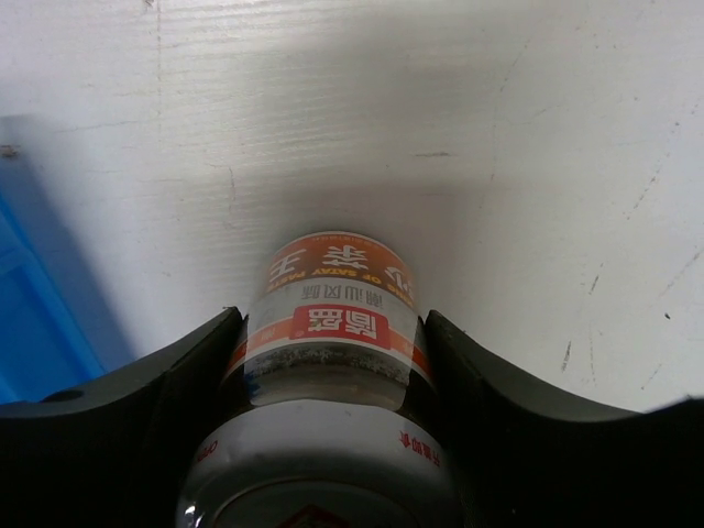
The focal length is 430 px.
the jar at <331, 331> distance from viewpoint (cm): 9.9
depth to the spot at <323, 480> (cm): 7.4
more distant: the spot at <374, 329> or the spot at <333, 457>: spot at <374, 329>
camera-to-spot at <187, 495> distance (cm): 8.0
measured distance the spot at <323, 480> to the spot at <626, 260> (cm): 14.8
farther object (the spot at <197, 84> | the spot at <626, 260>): spot at <626, 260>
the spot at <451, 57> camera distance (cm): 12.9
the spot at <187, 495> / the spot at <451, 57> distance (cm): 13.2
